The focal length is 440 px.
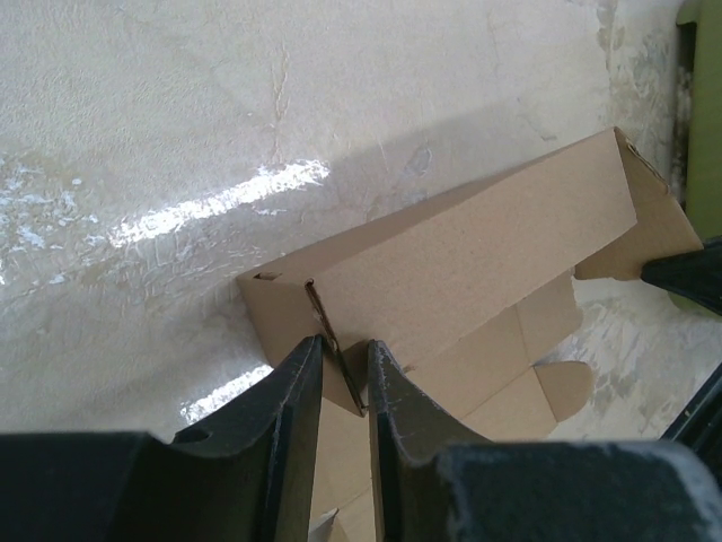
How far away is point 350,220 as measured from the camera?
0.811 ft

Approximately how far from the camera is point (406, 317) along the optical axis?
0.16 m

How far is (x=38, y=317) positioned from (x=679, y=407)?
54.3 cm

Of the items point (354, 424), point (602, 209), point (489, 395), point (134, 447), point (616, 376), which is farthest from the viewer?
point (616, 376)

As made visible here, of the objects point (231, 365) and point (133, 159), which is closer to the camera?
point (133, 159)

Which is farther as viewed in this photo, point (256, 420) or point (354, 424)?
point (354, 424)

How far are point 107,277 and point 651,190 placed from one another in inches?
10.54

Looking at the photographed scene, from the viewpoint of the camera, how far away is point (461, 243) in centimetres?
17.4

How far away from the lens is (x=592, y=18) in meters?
0.37

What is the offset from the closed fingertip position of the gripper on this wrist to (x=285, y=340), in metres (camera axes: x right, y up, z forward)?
(-0.026, -0.003, 0.033)

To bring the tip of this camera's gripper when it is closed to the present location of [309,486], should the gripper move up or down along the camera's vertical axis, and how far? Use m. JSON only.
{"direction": "down", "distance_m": 0.026}

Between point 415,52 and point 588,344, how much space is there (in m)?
0.27

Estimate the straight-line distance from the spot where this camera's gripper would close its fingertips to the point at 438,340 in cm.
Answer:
3.9

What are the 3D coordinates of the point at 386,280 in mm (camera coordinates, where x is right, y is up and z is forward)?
(6, -2, 154)

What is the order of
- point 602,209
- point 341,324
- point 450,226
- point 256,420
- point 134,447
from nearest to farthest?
point 134,447, point 256,420, point 341,324, point 450,226, point 602,209

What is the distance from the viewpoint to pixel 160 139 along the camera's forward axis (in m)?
0.20

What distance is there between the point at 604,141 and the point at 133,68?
22.2 centimetres

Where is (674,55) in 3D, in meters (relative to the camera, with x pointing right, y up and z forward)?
(0.309, 0.221, 0.439)

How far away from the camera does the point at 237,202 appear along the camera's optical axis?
0.21m

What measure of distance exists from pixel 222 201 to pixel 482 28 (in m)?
0.22

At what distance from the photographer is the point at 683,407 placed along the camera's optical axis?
0.45 meters

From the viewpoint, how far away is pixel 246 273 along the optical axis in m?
0.21

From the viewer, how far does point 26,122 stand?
0.563 ft

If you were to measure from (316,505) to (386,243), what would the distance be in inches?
6.30

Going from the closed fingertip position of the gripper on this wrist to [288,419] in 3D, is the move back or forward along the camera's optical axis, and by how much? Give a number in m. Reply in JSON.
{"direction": "back", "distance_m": 0.067}

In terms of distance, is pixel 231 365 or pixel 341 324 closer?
pixel 341 324

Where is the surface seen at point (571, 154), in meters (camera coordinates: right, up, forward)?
(0.096, 0.057, 0.207)
